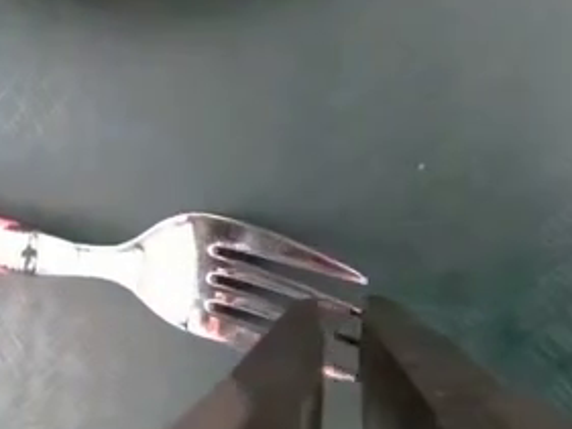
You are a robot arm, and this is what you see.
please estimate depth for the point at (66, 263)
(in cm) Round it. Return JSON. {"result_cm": 16}
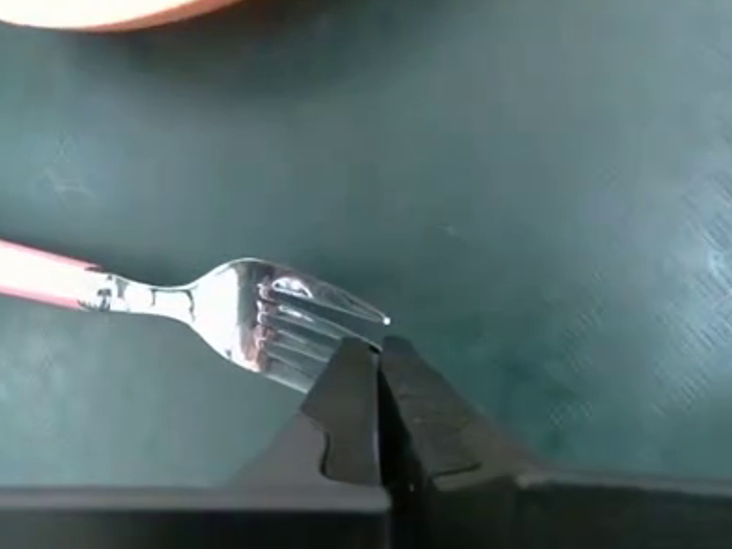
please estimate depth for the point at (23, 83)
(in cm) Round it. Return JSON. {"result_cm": 21}
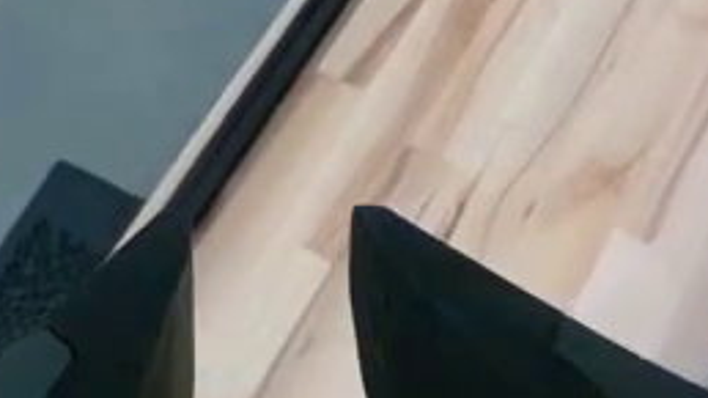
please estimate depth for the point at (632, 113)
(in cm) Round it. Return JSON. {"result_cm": 57}
